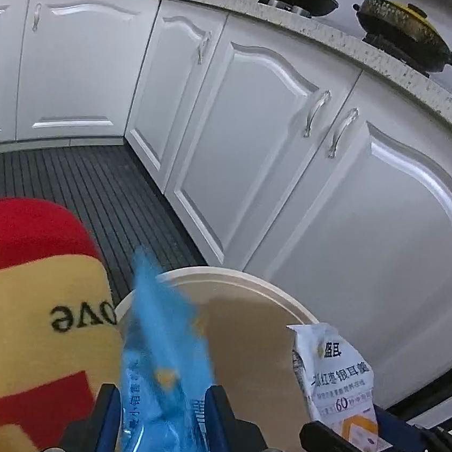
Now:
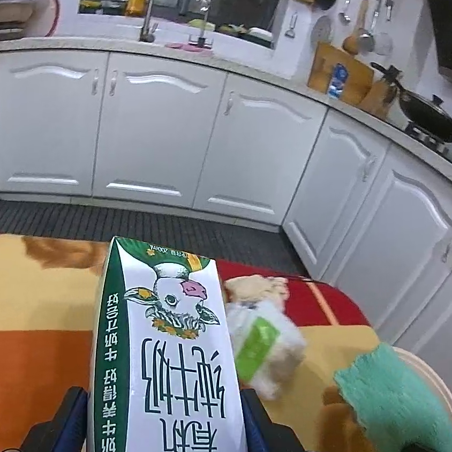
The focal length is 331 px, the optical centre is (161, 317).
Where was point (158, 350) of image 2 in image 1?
out of view
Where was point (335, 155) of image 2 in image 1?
[170, 45]
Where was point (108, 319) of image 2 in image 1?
moved
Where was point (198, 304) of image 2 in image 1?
moved
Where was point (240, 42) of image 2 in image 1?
out of view
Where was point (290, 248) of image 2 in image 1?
[135, 158]
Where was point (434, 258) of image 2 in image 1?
[293, 135]
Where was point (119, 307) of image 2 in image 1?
moved
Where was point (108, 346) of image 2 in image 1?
moved
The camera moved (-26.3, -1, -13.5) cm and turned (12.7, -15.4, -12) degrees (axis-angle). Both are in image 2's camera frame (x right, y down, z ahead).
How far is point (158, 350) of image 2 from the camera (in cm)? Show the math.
In image 1: out of view, so can't triangulate
Estimated depth: about 10.5 cm
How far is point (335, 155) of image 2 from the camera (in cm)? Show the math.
In image 1: (170, 45)
Lens distortion: too large to triangulate
Estimated depth: about 107.4 cm
